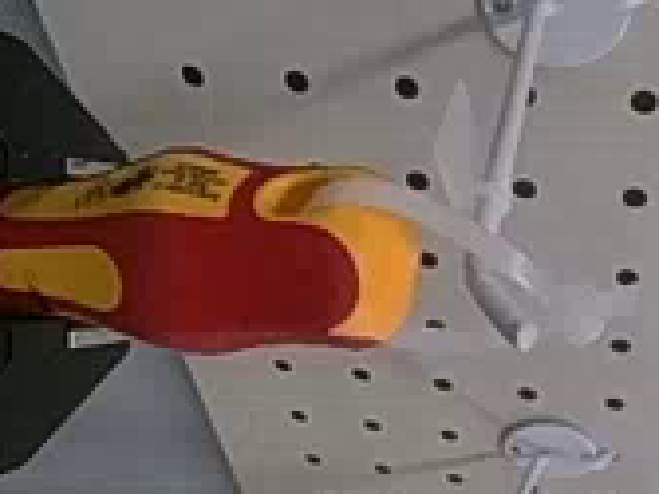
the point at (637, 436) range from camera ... 0.276 m.
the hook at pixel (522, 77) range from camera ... 0.157 m.
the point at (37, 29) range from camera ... 0.277 m.
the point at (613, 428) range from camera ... 0.276 m.
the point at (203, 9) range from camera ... 0.217 m.
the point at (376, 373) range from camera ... 0.293 m.
